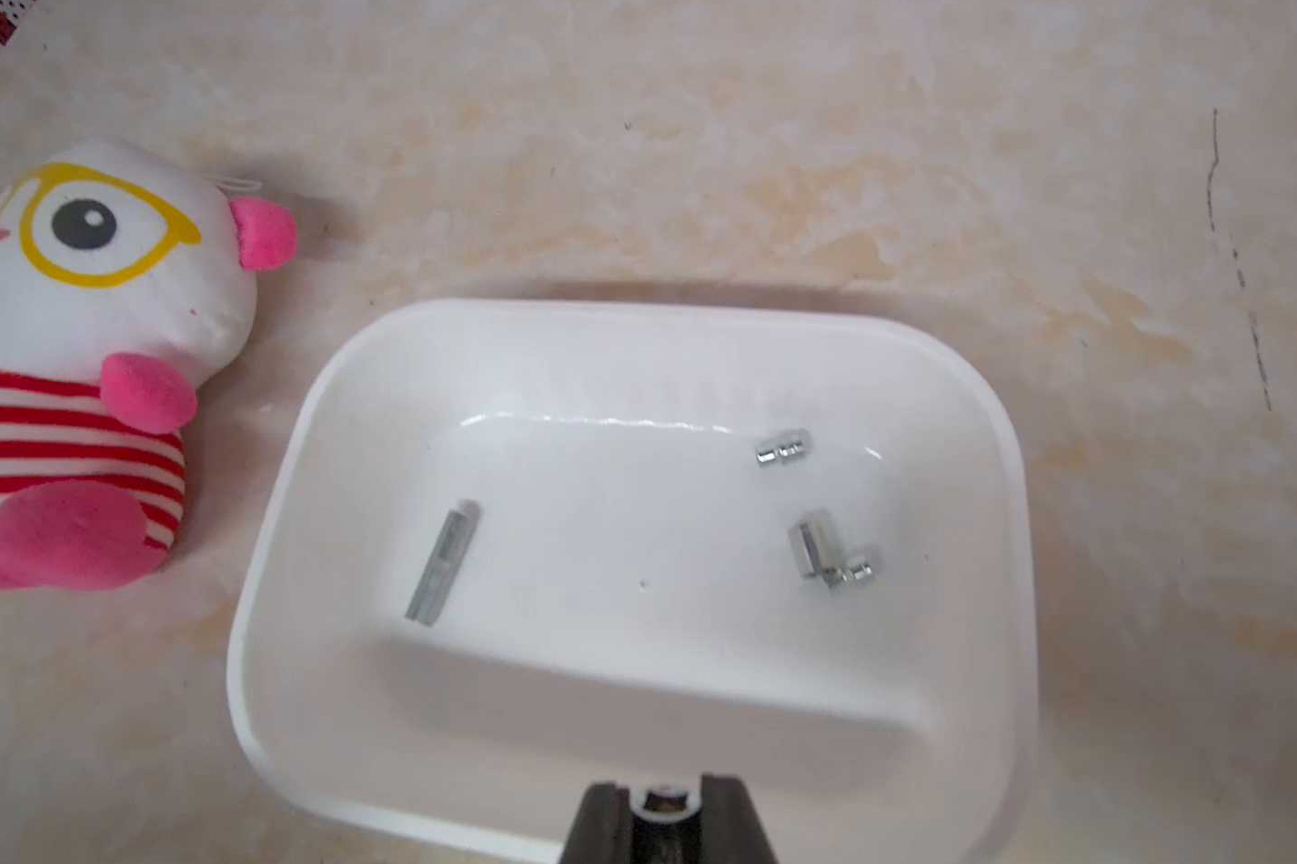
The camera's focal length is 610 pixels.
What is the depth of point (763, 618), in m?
0.245
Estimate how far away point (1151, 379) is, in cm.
25.7
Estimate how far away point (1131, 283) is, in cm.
27.1
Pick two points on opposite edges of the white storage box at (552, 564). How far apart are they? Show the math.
Physical span ≈ 25.1 cm
Opposite edges: (263, 515), (1036, 648)
Span in the image = √((1036 − 263)² + (648 − 515)²) = 784 px
